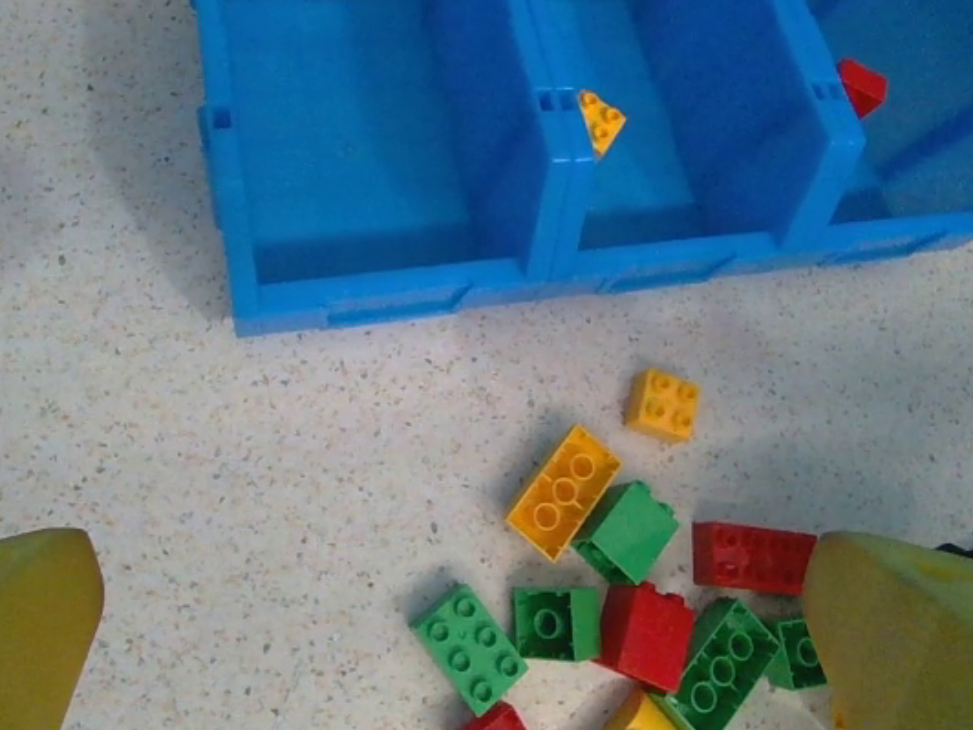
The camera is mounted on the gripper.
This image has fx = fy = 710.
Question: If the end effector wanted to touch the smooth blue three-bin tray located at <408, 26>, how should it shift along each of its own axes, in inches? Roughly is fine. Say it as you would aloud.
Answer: one inch left, one inch up, seventeen inches forward

